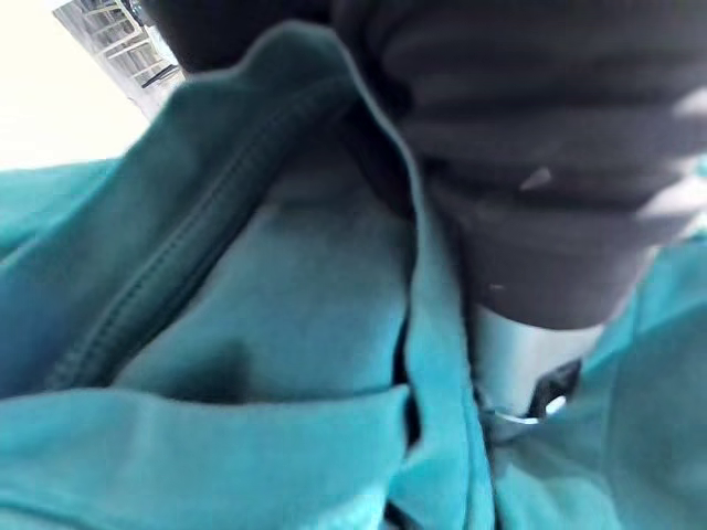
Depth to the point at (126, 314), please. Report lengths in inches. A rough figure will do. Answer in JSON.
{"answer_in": 3}

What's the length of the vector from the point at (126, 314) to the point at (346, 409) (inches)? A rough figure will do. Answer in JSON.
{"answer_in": 2}

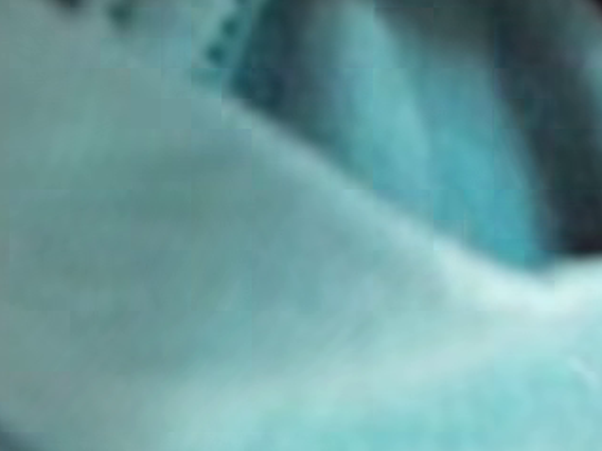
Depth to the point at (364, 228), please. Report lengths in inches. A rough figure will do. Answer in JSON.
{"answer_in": 2}

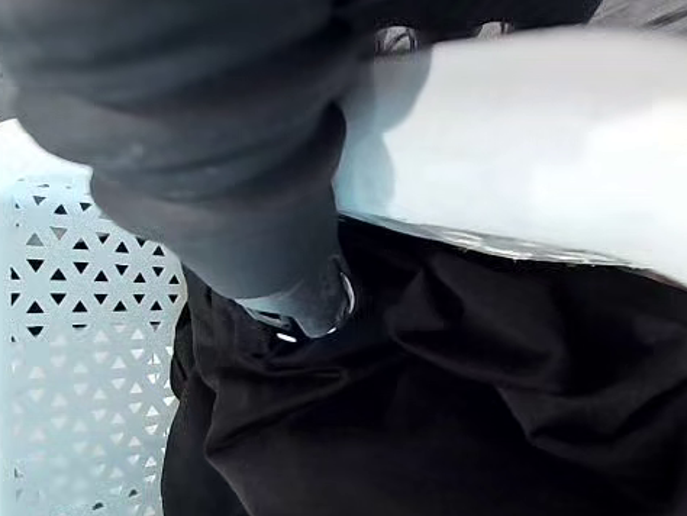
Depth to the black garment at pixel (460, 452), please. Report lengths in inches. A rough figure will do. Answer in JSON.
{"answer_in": 4}

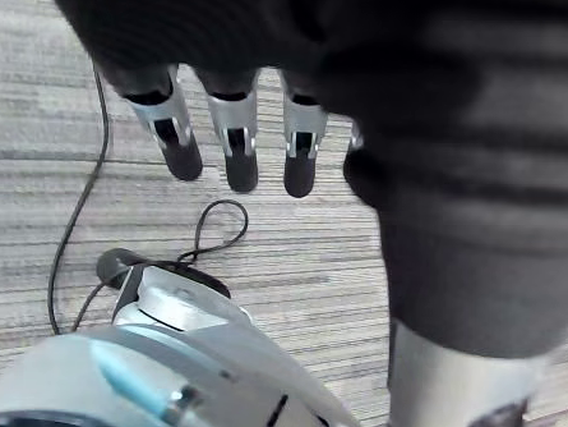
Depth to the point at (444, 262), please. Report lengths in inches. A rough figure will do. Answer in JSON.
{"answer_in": 2}

